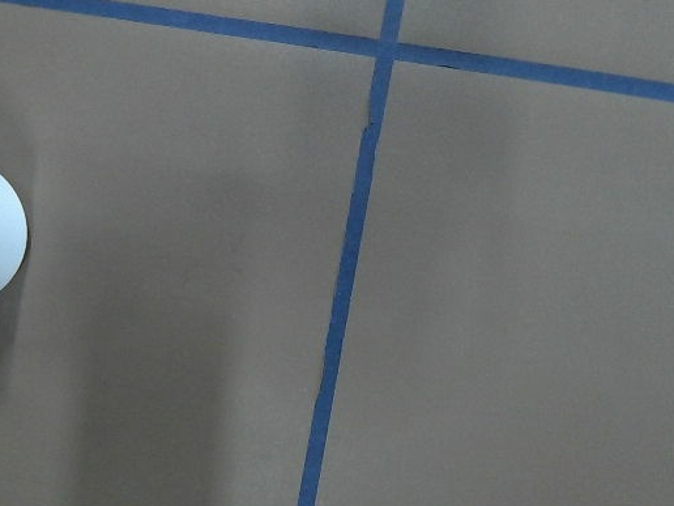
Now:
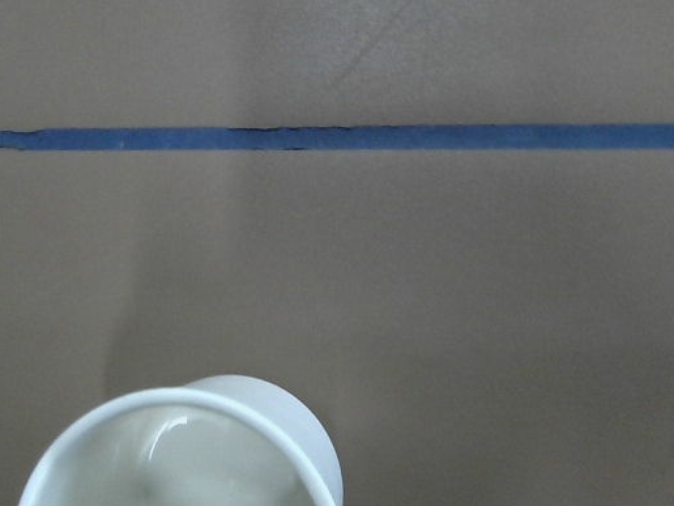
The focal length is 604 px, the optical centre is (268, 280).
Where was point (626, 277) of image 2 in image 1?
[219, 116]
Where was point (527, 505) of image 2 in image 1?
[142, 251]
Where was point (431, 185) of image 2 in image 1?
[111, 41]
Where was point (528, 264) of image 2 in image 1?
[163, 101]
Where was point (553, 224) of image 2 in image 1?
[181, 76]
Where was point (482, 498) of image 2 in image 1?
[116, 245]
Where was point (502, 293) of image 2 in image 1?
[145, 117]
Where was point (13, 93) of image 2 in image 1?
out of view
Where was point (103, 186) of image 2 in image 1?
out of view
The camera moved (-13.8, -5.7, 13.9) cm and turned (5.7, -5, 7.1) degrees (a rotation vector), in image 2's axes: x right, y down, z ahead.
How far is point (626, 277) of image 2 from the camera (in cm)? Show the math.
Match in image 1: (219, 116)
Lens distortion: small
With the camera's turn undone = (219, 116) rotated by (-5.7, 5, -7.1) degrees = (256, 183)
Shift in x = 256 - 626 = -370 px
Pixels from centre = 256 - 268 = -12 px
Depth = (focal length * move right - pixels from centre * move ahead) / shift = (604 * (-13.8) - (-12) * 13.9) / (-370) = (-8335.2 - (-166.8)) / (-370) = -8168.4 / (-370) = 22.1 cm
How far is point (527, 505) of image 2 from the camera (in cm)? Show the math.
Match in image 1: (142, 251)
Lens distortion: small
With the camera's turn undone = (142, 251) rotated by (-5.7, 5, -7.1) degrees = (197, 323)
Shift in x = 197 - 527 = -330 px
Pixels from centre = 197 - 268 = -71 px
Depth = (focal length * move right - pixels from centre * move ahead) / shift = (604 * (-13.8) - (-71) * 13.9) / (-330) = (-8335.2 - (-986.9)) / (-330) = -7348.3 / (-330) = 22.3 cm
